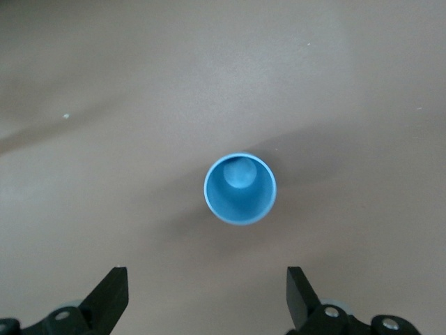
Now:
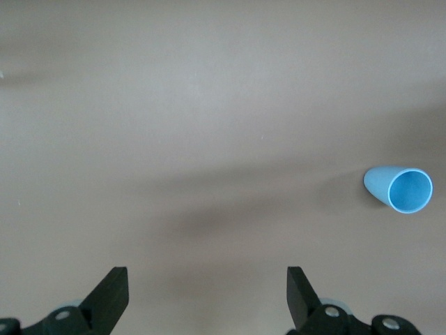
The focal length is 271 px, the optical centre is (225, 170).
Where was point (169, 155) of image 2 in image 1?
[293, 164]
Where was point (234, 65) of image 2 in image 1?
[361, 17]
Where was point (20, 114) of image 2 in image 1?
[97, 158]
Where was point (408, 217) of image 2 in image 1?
out of view
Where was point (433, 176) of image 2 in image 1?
out of view
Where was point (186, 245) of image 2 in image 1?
[336, 277]
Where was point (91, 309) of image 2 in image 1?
on the gripper
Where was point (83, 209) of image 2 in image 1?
[194, 258]
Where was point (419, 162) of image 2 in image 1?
out of view
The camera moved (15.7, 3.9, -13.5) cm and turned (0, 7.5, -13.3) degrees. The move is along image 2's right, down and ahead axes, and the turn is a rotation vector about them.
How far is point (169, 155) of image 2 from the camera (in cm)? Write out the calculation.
In image 1: (293, 164)
Lens distortion: small
With the camera's turn undone = (293, 164) rotated by (0, -7.5, 13.3) degrees = (256, 176)
Parallax in x = 256 - 169 = 87 px
Pixels from centre = 256 - 225 = 31 px
Depth = (focal length * move right - pixels from centre * move ahead) / parallax = (271 * 15.7 - 31 * (-13.5)) / 87 = (4254.7 - (-418.5)) / 87 = 4673.2 / 87 = 53.7 cm
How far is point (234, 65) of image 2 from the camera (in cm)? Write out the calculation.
In image 1: (361, 17)
Lens distortion: small
With the camera's turn undone = (361, 17) rotated by (0, -7.5, 13.3) degrees = (348, 56)
Parallax in x = 348 - 234 = 114 px
Pixels from centre = 348 - 225 = 123 px
Depth = (focal length * move right - pixels from centre * move ahead) / parallax = (271 * 15.7 - 123 * (-13.5)) / 114 = (4254.7 - (-1660.5)) / 114 = 5915.2 / 114 = 51.9 cm
